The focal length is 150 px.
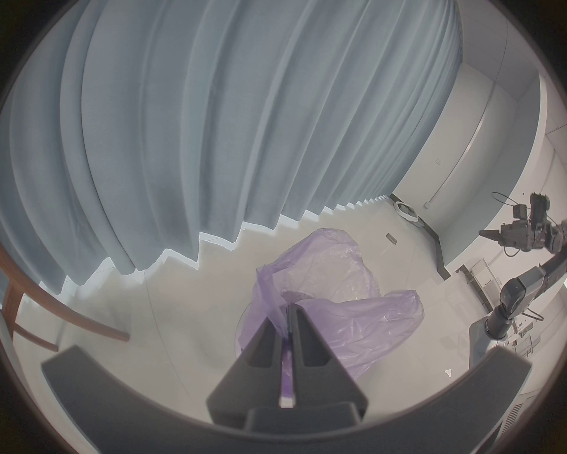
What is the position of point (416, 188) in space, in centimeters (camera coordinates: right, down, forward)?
(198.5, -58.4, 179.7)

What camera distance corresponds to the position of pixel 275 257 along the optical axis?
0.68 meters

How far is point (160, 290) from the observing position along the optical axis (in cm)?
39.8

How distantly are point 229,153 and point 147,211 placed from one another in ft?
0.93

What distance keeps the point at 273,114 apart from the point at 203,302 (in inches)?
25.58

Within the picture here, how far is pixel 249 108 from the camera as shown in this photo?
0.31 meters

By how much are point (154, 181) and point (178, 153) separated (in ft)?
0.45

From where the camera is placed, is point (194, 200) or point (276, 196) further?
point (276, 196)

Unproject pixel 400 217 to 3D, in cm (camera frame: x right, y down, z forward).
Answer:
(152.0, -12.4, 169.0)

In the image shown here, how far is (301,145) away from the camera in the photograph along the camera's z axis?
18.94 inches

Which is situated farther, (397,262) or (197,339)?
(397,262)

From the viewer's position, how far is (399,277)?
85.1 cm

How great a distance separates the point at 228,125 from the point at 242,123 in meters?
0.04

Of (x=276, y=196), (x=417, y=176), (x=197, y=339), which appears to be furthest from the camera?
(x=417, y=176)

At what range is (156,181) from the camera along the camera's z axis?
1.018 feet

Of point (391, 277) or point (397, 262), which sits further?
point (397, 262)

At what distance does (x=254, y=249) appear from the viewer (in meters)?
0.66

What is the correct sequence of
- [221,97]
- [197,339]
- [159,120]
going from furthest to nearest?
[197,339], [221,97], [159,120]

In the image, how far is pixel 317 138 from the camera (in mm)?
563

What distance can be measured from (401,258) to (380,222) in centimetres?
43.0

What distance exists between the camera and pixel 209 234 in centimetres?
61.2

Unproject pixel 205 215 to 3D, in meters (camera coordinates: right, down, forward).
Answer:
(-0.293, -0.045, 0.534)

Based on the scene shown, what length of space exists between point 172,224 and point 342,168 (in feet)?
2.64
